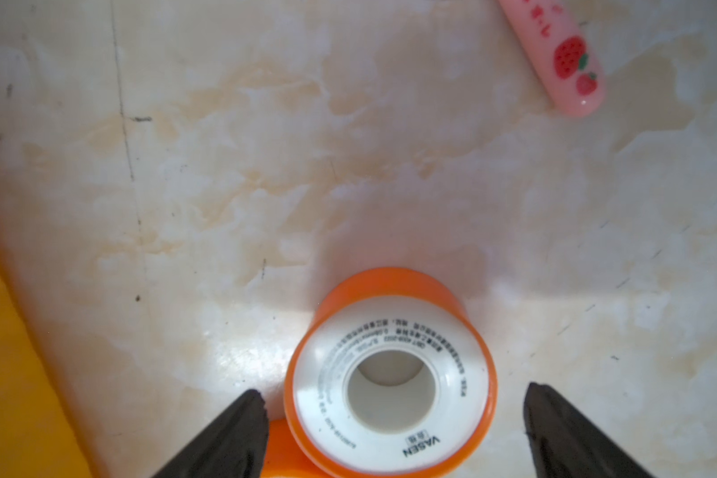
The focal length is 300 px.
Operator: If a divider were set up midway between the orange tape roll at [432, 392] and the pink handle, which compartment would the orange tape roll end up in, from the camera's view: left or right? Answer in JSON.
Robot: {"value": "left"}
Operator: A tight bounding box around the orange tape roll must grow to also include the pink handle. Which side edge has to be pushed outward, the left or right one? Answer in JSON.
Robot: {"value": "right"}
